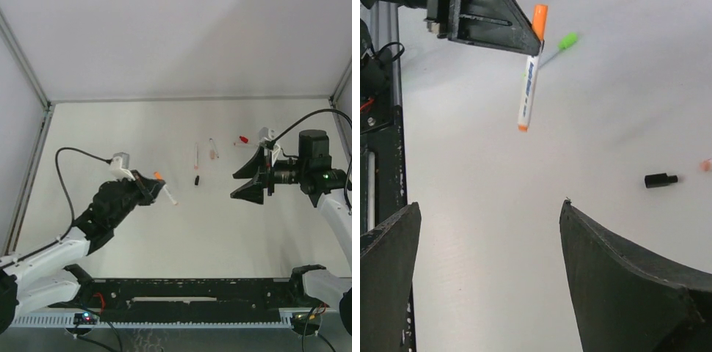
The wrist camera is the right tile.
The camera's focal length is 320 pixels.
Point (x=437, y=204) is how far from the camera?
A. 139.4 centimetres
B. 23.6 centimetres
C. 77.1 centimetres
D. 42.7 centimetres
D

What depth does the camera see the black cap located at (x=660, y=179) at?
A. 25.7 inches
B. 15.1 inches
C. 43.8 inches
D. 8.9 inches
B

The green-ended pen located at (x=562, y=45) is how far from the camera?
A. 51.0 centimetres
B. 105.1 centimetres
A

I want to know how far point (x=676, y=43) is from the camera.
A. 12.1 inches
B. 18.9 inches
B

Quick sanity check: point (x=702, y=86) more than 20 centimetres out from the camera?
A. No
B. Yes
B

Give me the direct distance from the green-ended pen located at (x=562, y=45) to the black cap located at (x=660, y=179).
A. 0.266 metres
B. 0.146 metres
A

